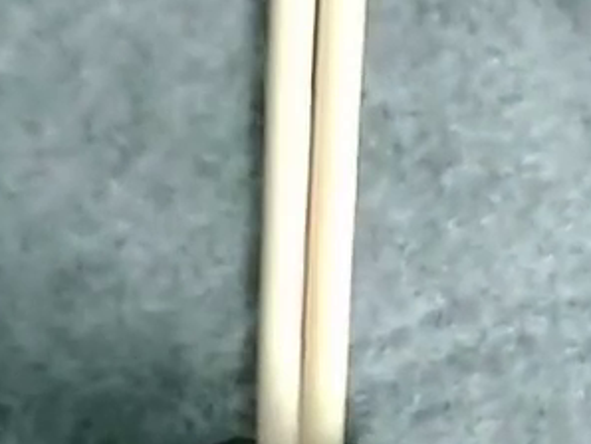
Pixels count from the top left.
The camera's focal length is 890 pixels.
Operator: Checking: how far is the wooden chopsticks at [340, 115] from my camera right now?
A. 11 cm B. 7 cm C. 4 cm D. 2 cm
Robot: A.
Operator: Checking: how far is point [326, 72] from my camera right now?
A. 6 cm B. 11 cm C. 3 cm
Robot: B.
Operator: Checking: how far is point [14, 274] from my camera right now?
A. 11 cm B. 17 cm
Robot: A.
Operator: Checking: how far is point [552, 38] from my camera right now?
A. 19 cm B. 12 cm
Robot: B.
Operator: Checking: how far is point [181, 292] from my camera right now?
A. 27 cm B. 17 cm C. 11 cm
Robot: C.
